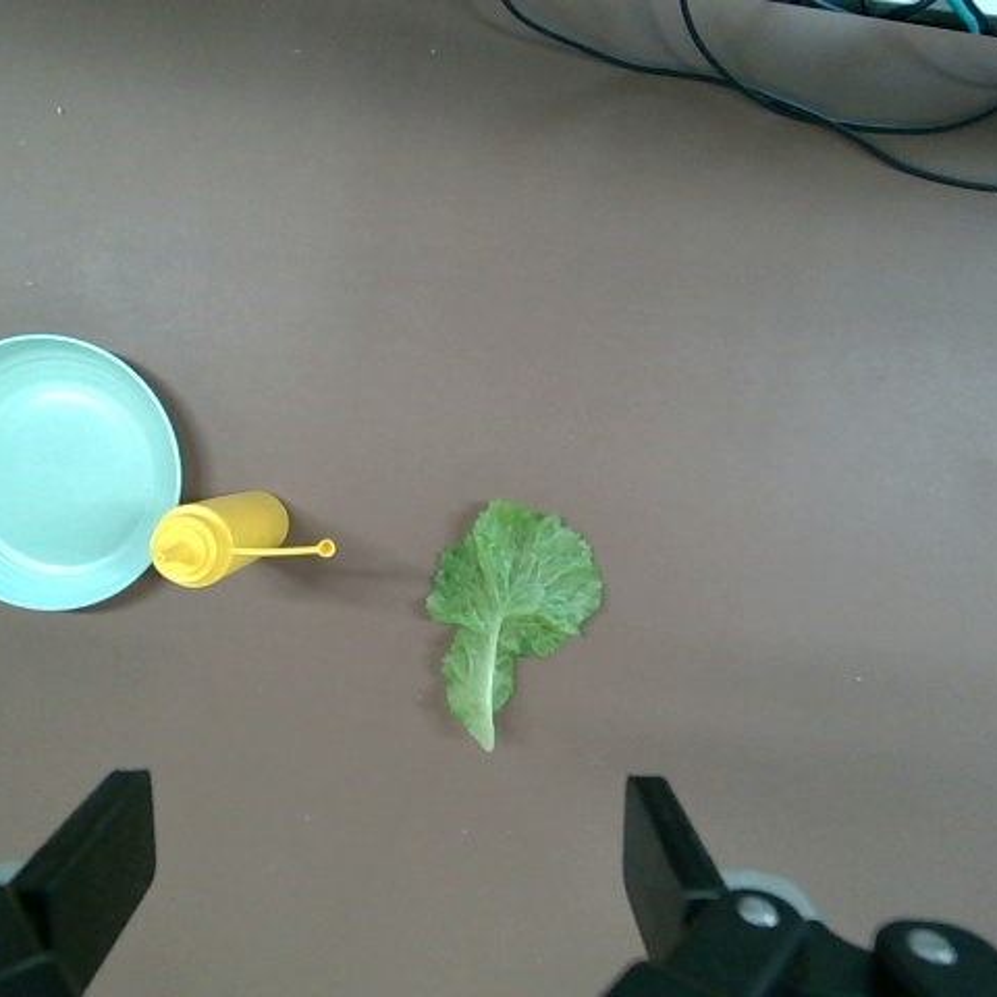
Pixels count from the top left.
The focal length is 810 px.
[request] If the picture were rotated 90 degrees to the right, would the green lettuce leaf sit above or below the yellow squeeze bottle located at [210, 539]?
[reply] Below
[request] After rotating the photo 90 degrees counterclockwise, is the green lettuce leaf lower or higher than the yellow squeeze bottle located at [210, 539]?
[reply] Higher
